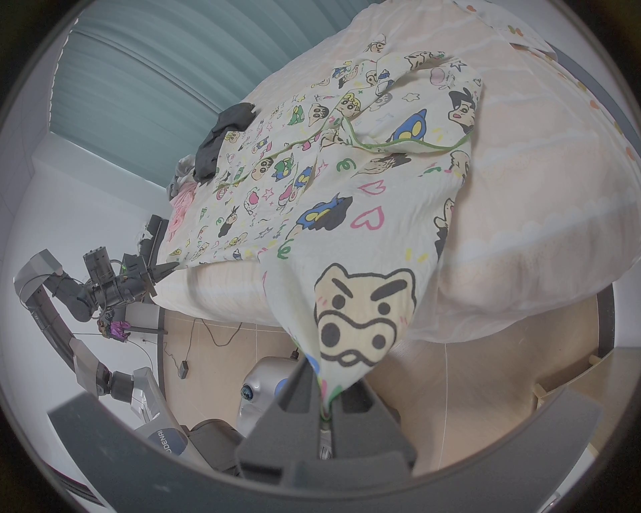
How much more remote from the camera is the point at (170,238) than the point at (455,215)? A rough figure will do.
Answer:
Approximately 59 cm.
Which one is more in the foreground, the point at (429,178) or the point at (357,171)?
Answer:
That would be the point at (429,178).
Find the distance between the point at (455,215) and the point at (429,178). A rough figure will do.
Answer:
About 4 cm apart.
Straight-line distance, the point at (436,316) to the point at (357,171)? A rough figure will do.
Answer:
Roughly 15 cm.
